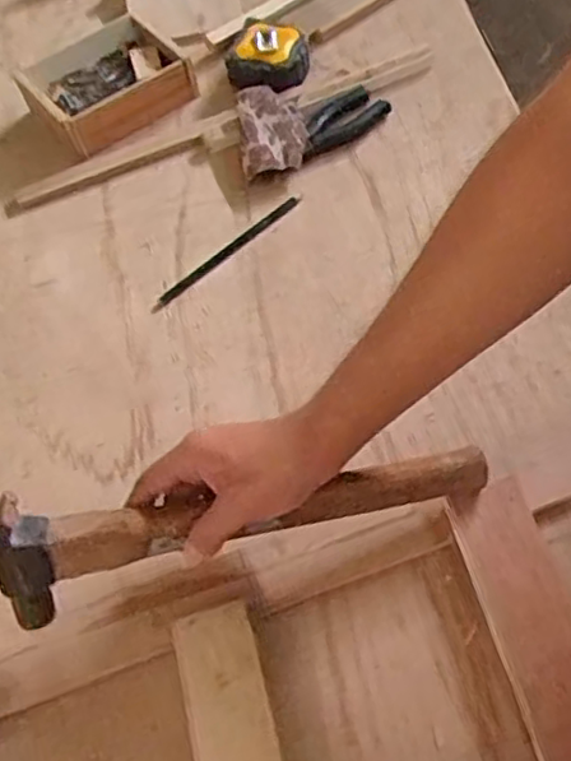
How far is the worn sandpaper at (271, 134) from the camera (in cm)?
72.2
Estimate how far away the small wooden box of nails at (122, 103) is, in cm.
76.2
